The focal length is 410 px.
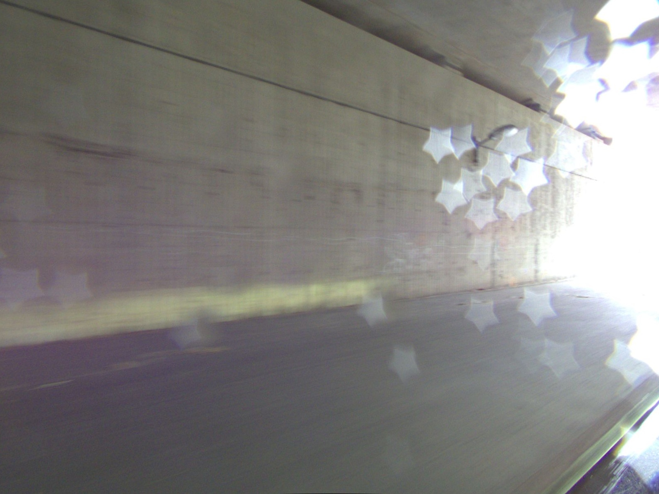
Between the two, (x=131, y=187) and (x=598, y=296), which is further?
(x=598, y=296)

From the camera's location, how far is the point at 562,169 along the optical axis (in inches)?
577

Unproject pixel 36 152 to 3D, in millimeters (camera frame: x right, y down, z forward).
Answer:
(-3441, -1061, 4817)

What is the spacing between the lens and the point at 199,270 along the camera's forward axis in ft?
20.1

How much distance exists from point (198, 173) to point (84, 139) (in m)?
1.49

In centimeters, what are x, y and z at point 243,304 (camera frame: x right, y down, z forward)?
(-138, 88, 660)

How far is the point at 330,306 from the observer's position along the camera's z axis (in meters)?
7.80

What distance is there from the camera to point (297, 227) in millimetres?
7215

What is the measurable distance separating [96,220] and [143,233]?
0.58 m

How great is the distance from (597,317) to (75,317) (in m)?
8.36

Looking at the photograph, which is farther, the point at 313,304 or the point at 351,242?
the point at 351,242

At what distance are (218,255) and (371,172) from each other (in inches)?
145

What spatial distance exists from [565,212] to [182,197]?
45.9ft

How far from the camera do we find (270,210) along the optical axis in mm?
6891

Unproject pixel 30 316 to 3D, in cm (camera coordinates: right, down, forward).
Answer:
(-351, 79, 483)

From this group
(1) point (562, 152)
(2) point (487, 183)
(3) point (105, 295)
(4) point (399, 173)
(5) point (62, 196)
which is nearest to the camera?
(5) point (62, 196)

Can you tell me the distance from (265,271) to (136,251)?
202 cm

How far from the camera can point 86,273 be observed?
5.17 meters

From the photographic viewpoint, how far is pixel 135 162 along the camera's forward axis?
550 centimetres

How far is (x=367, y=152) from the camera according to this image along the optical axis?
327 inches

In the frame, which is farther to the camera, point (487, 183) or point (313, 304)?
point (487, 183)

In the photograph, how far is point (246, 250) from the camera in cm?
662

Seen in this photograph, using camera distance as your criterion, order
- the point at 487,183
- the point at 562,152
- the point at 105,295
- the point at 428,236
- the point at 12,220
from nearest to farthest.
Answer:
the point at 12,220
the point at 105,295
the point at 428,236
the point at 487,183
the point at 562,152
